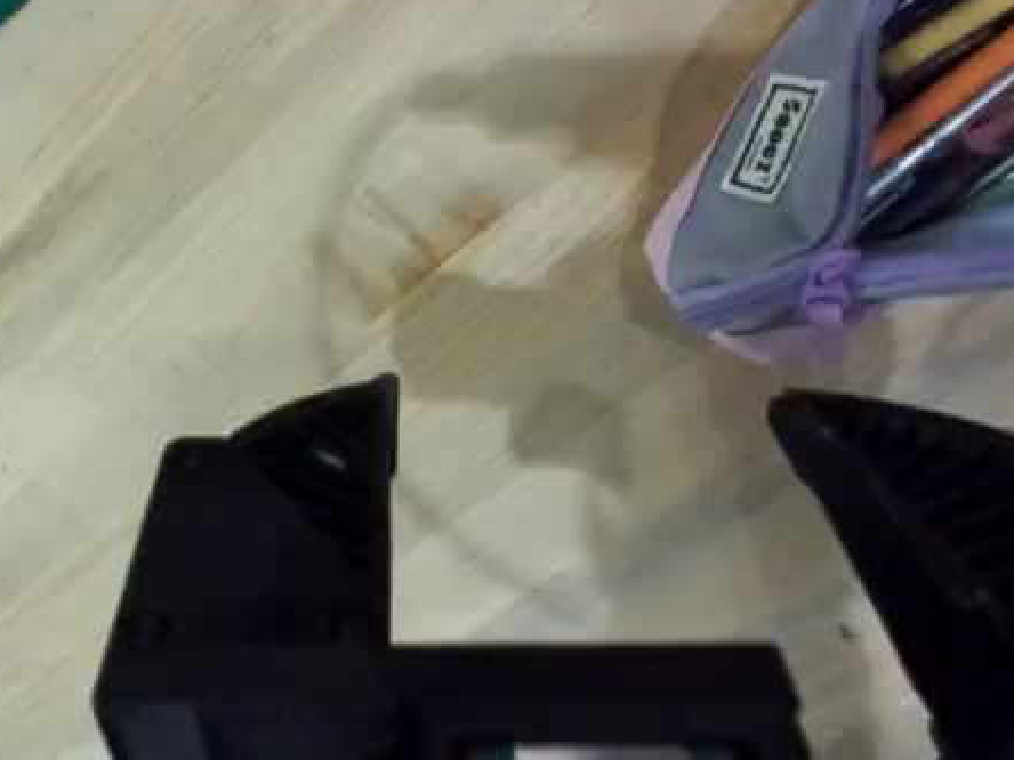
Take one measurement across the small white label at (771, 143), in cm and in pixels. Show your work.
Actual size ~ 4.0 cm
Endpoints: (747, 196), (801, 78)
Apparent size = sqrt((801 - 747)**2 + (196 - 78)**2) = 130 px
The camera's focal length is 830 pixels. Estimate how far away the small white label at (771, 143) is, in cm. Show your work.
Distance = focal length * actual size / apparent size = 830 * 4.0 / 130 = 25.5 cm
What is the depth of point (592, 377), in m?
0.34
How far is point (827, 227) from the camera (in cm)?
23.8
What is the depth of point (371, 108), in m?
0.34
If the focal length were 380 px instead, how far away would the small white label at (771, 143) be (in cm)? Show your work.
Distance = focal length * actual size / apparent size = 380 * 4.0 / 130 = 11.7 cm
